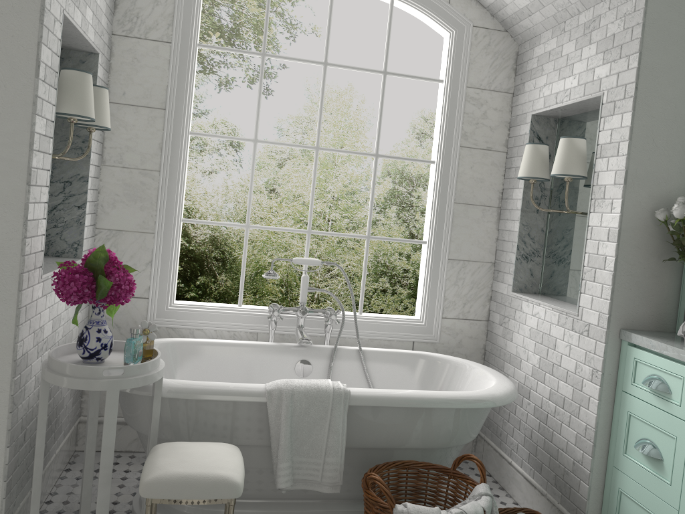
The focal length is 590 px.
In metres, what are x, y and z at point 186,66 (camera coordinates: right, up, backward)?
(-0.91, 0.97, -3.47)

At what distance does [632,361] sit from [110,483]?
2.23 metres

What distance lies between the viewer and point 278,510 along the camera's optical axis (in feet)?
9.19

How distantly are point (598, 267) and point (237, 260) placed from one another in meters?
6.42

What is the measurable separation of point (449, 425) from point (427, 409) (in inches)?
6.3

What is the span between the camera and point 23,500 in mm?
2501

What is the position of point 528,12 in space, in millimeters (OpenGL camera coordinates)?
(1104, 1301, -3513)

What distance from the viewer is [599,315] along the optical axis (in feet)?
9.17

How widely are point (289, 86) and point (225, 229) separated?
7.46 ft

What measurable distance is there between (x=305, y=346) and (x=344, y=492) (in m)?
0.86

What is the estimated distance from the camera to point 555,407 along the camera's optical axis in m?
3.08

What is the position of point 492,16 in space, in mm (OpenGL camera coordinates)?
(965, 1386, -3810)

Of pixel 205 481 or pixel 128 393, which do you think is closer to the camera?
pixel 205 481

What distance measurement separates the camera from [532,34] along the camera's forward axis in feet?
12.0

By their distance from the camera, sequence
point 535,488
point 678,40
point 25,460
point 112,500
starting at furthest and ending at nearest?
point 535,488 > point 112,500 > point 678,40 > point 25,460

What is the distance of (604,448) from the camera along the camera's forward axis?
9.06 feet

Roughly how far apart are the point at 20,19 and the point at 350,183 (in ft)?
22.4

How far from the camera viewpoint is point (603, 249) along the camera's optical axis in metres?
2.80

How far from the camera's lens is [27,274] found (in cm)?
229

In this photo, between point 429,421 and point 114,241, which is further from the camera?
point 114,241

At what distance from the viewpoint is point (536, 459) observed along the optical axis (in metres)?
3.21

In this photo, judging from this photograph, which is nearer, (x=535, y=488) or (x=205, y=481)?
(x=205, y=481)

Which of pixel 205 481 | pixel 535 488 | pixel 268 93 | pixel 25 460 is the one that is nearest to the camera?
pixel 205 481
